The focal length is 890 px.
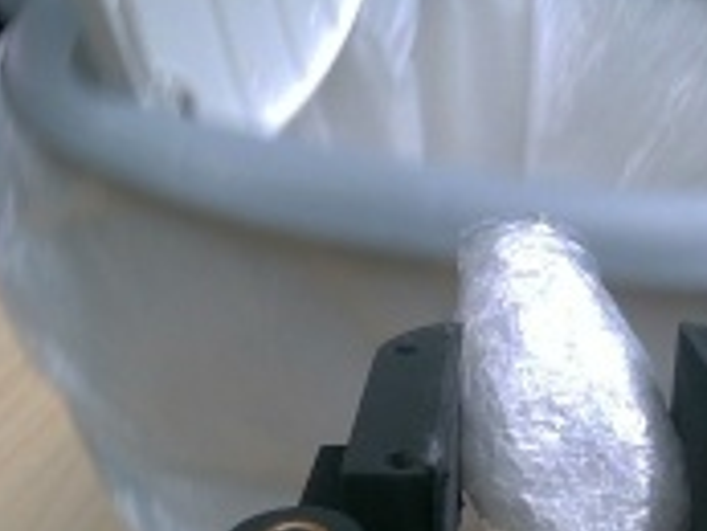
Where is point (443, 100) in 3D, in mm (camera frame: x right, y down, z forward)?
(30, -53, 291)

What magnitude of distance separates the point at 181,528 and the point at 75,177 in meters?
0.082

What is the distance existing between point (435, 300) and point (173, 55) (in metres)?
0.069

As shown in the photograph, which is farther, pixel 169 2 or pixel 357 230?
pixel 169 2

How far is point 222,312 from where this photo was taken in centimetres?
16.4

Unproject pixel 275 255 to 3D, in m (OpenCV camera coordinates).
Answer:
(-0.012, -0.001, 0.154)

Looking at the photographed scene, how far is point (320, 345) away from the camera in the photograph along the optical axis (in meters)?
0.160

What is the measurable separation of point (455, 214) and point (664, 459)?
0.066m

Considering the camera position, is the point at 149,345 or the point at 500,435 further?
the point at 149,345

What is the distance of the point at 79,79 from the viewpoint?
0.170 metres

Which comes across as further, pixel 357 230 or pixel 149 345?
pixel 149 345

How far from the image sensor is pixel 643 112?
0.265 meters

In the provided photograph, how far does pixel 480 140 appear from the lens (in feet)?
0.950

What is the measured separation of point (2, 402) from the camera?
46.4 cm

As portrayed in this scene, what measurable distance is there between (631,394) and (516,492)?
1.8 cm

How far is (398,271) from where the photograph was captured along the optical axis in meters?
0.148

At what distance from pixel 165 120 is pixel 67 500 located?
0.293 metres

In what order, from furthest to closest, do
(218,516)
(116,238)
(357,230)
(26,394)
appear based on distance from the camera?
1. (26,394)
2. (218,516)
3. (116,238)
4. (357,230)

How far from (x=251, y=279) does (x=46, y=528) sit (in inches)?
11.18

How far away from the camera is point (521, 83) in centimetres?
28.3

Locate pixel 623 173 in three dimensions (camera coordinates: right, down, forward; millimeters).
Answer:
(83, -28, 265)

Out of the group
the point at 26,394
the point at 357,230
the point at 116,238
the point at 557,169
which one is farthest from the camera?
the point at 26,394

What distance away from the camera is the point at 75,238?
0.176 meters
